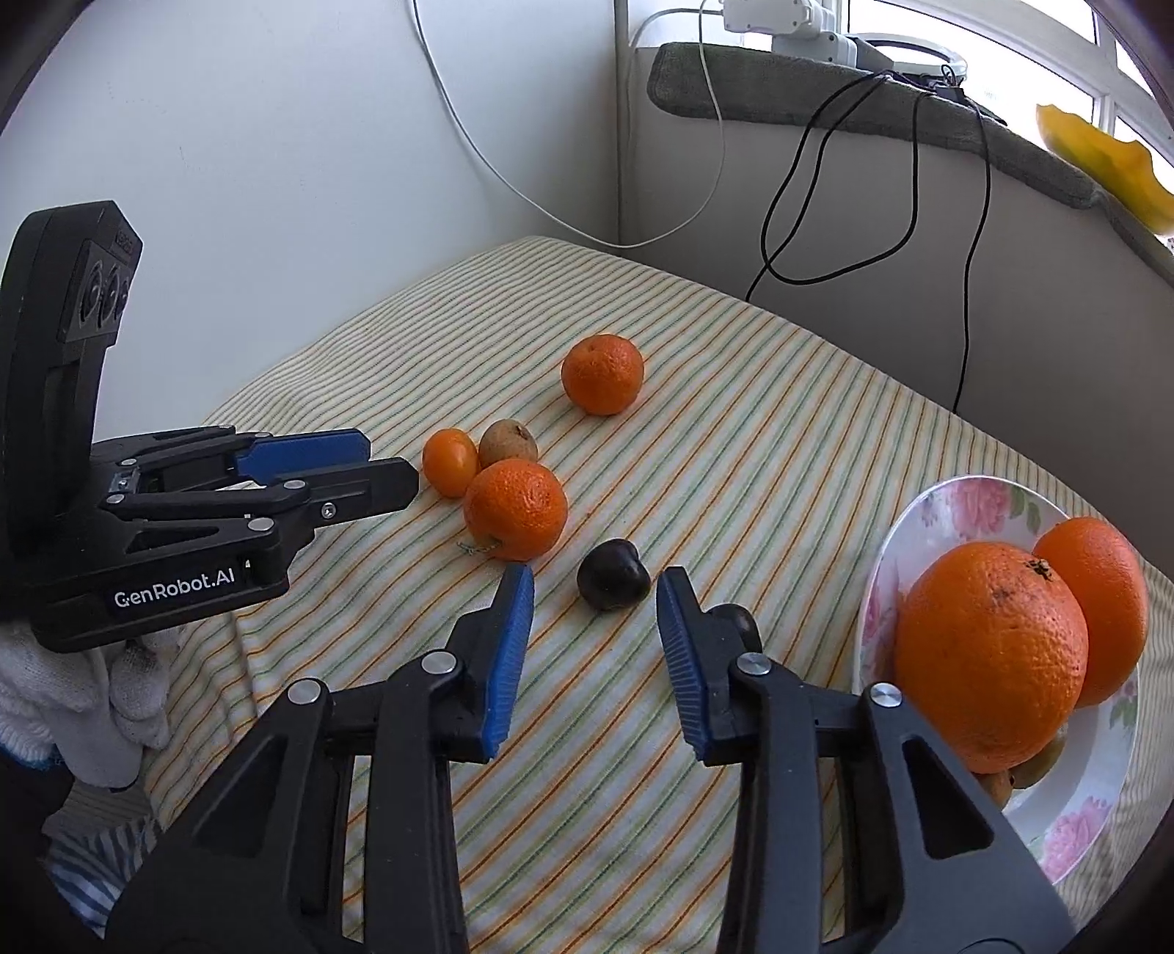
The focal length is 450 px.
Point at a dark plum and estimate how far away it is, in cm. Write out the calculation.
Pixel: (613, 583)
Edge pixels: (596, 546), (626, 609)
Size in the image = sqrt((626 - 596)^2 + (609 - 546)^2) = 70 px
Physical size: about 2.3 cm
Depth = focal length * physical size / size in the image = 450 * 2.3 / 70 = 14.8 cm
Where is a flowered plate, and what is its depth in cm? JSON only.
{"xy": [954, 505], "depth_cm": 13.5}
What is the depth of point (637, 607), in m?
0.151
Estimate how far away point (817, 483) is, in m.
0.181
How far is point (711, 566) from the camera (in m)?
0.159
